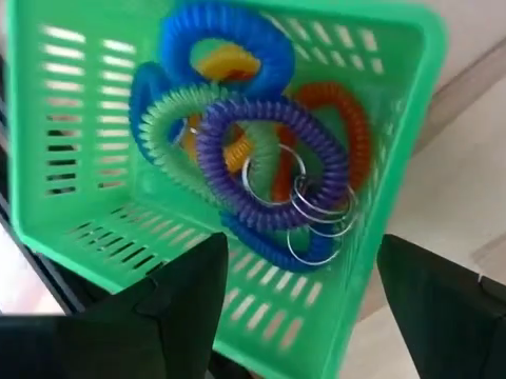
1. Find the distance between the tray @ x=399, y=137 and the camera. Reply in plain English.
Along the camera's viewing axis, the tray @ x=399, y=137 is 0.080 m out.
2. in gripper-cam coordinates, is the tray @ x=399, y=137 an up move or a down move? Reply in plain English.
To be aimed dead at the tray @ x=399, y=137, I should move in my camera view up.
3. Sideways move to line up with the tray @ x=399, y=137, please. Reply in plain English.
Laterally, the tray @ x=399, y=137 lies away from the gripper tips by 0.019 m right.
